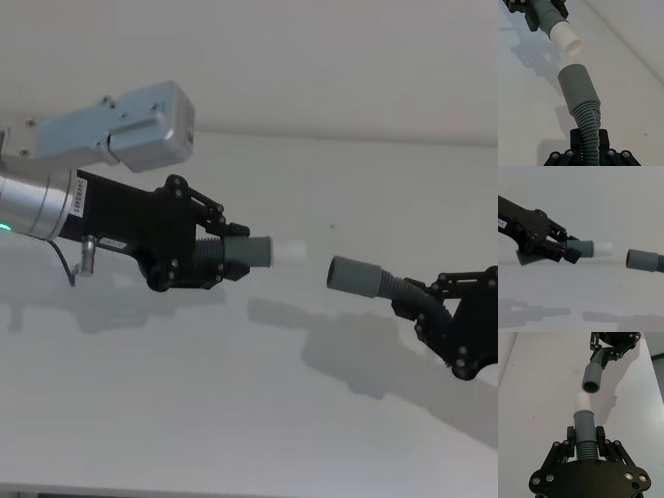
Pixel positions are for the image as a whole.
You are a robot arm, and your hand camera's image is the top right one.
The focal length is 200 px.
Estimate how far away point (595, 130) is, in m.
0.160
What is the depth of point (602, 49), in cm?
51.4
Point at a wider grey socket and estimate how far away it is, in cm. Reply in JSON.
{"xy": [577, 89], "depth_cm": 17.3}
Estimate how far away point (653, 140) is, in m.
0.374
